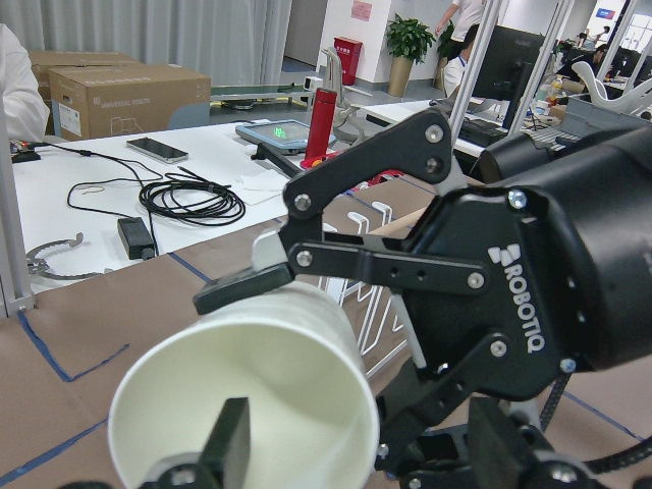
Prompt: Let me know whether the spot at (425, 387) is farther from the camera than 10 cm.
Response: yes

